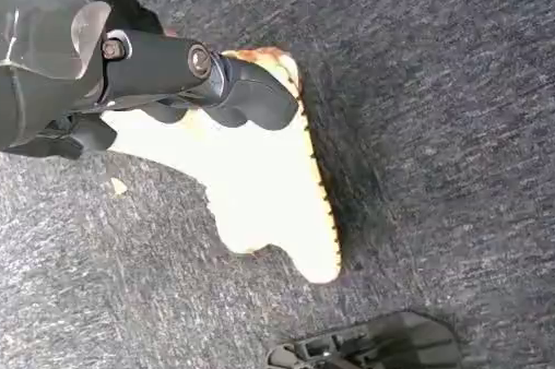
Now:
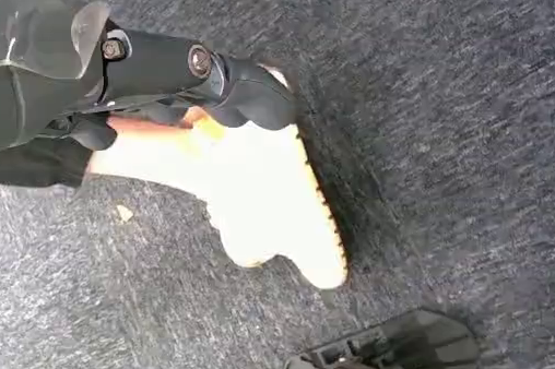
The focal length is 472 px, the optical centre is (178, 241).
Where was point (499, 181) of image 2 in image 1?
[501, 192]
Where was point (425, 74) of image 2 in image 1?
[440, 75]
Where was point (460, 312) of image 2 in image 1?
[446, 317]
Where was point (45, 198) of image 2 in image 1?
[37, 163]
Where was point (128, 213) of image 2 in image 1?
[122, 187]
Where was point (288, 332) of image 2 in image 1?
[274, 321]
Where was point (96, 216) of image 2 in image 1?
[89, 187]
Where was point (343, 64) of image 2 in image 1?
[358, 56]
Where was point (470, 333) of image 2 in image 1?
[454, 338]
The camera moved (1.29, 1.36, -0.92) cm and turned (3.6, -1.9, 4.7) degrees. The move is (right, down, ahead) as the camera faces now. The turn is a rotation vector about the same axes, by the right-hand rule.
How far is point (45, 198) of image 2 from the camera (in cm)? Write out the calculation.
In image 1: (37, 163)
Lens distortion: small
Without the rotation = (37, 163) rotated by (-3.6, 1.9, -4.7) degrees = (50, 205)
Disparity in y = 205 - 198 = 7 px, too small to triangulate
Depth ≈ 92.9 cm
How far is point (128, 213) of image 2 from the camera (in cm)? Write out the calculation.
In image 1: (122, 187)
Lens distortion: small
Without the rotation = (122, 187) rotated by (-3.6, 1.9, -4.7) degrees = (135, 221)
Disparity in y = 221 - 213 = 8 px, too small to triangulate
Depth ≈ 81.4 cm
